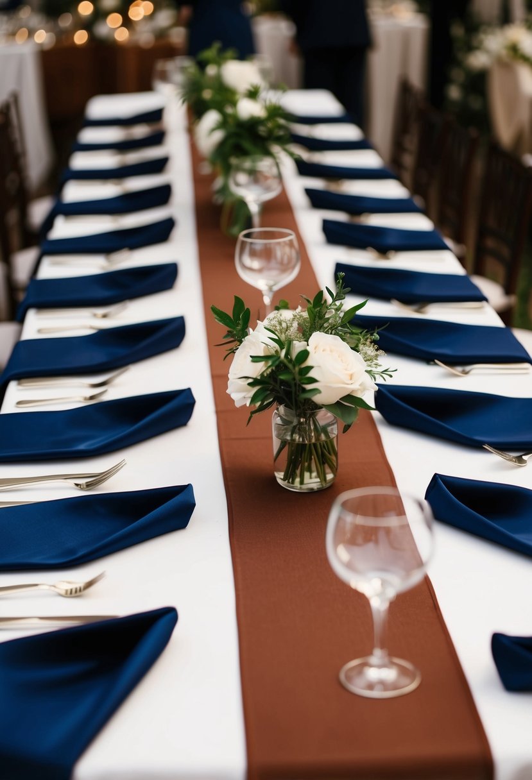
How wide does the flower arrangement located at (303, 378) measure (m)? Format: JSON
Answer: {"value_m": 0.21}
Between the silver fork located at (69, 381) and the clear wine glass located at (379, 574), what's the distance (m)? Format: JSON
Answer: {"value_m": 0.80}
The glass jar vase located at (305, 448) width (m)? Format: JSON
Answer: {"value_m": 0.07}
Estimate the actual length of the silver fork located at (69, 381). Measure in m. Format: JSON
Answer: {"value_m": 0.16}
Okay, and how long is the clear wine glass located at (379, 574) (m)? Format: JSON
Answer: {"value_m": 0.20}
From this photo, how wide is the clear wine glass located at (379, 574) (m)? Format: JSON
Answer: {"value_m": 0.08}
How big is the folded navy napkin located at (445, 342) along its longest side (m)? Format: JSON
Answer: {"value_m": 0.26}
